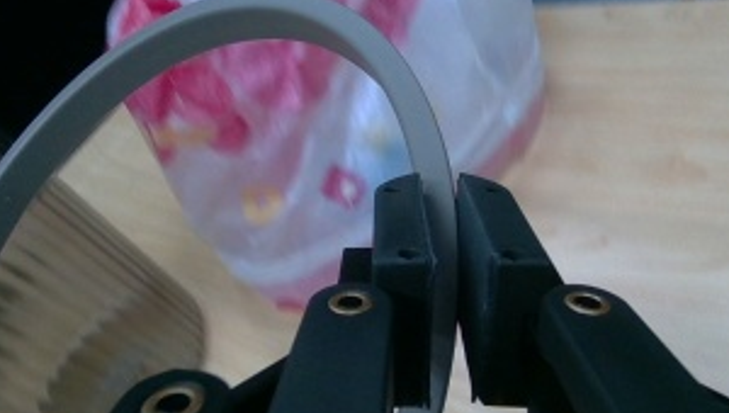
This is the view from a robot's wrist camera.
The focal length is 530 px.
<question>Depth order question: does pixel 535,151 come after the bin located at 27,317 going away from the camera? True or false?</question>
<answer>true</answer>
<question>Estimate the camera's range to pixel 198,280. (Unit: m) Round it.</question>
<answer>0.47</answer>
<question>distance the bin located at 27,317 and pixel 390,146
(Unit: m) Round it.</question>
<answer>0.24</answer>
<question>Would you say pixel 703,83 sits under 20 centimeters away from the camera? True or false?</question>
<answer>false</answer>
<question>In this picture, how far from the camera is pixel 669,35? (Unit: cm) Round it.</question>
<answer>41</answer>
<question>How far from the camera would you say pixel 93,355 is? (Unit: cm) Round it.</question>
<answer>35</answer>
